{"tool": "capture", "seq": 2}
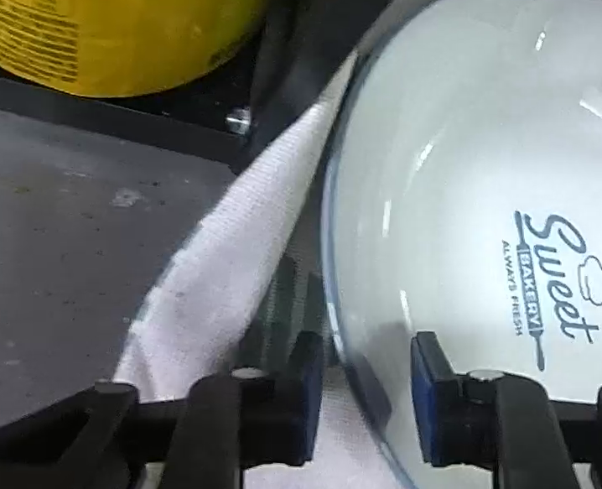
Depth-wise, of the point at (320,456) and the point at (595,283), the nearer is the point at (320,456).
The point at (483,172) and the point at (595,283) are 6 cm apart.
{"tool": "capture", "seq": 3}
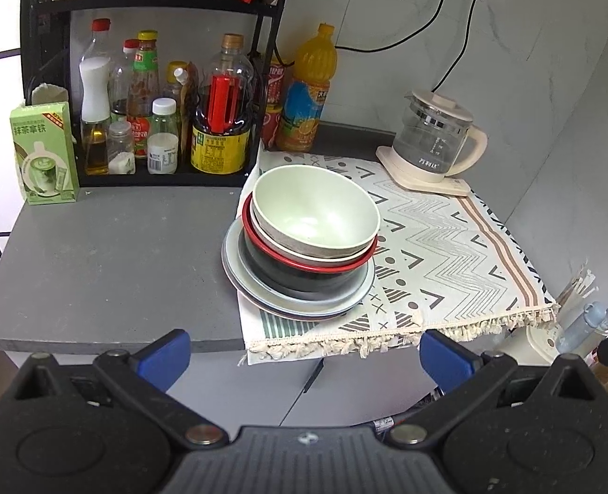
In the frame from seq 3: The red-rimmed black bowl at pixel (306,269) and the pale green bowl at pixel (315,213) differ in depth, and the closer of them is the red-rimmed black bowl.
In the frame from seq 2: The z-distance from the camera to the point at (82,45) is 12 cm.
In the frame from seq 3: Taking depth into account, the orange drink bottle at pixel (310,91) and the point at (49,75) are 53 cm apart.
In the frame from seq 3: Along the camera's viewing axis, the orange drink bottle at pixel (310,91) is 63 cm out.
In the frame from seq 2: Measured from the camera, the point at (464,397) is 11 cm away.
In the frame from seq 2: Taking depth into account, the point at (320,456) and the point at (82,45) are 12 cm apart.
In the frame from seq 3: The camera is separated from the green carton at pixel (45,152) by 40 cm.
